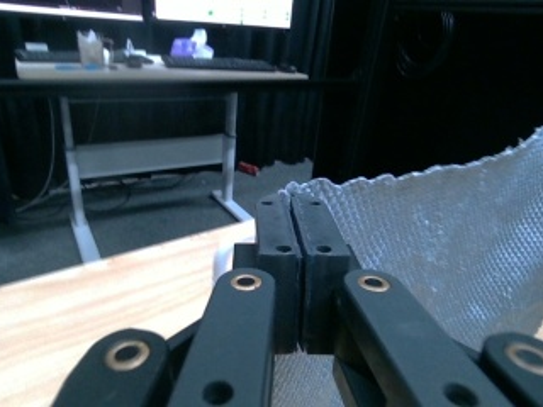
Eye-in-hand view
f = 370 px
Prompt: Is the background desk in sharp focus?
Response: No, it's slightly blurry

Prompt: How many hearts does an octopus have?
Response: An octopus has three hearts.

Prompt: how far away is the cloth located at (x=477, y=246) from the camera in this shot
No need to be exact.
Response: Depth: 203 millimetres.

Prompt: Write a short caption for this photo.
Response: A black gripper with closed fingers in front of a silvery textured sheet on a wooden table, with a computer desk behind.

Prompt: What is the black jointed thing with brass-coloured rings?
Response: A robot gripper

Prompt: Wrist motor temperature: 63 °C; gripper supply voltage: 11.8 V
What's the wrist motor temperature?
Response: The wrist motor temperature is 63 °C.

